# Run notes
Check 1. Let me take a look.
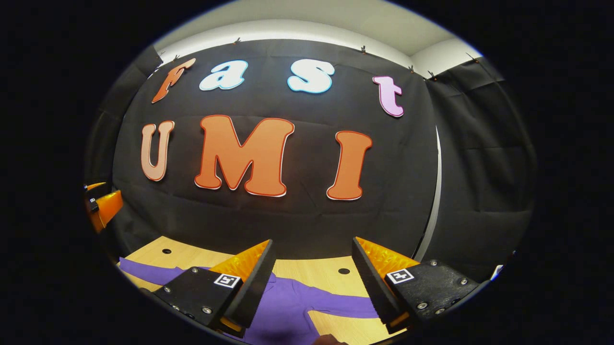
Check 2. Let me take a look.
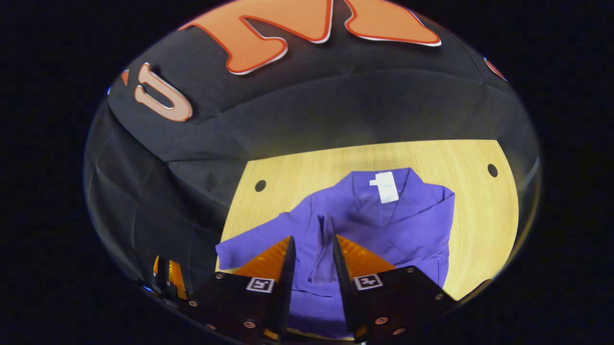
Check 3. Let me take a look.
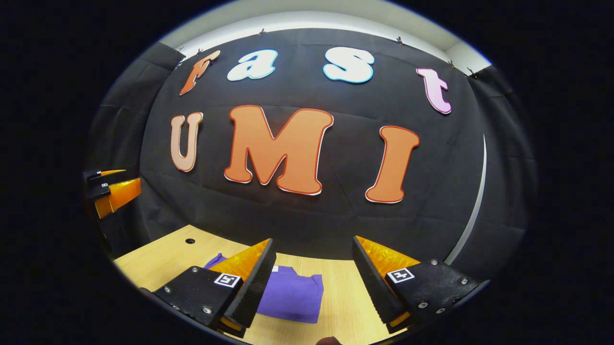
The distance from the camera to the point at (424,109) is 40.2 cm.
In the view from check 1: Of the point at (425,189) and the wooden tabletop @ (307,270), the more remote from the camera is the point at (425,189).
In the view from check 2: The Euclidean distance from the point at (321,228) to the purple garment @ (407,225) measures 21.5 cm.
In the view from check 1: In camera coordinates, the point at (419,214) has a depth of 70.2 cm.
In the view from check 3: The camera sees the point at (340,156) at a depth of 46.5 cm.
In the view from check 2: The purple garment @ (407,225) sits 29.3 cm from the camera.
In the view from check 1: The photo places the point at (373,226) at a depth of 68.1 cm.
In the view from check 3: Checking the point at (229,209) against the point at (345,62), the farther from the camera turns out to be the point at (229,209).
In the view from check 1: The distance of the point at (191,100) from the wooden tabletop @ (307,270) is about 95.5 cm.
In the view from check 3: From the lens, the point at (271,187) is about 50.9 cm away.
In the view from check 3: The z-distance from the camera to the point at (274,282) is 42.5 cm.
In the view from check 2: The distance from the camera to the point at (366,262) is 8.8 cm.
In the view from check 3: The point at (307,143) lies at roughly 45.5 cm from the camera.
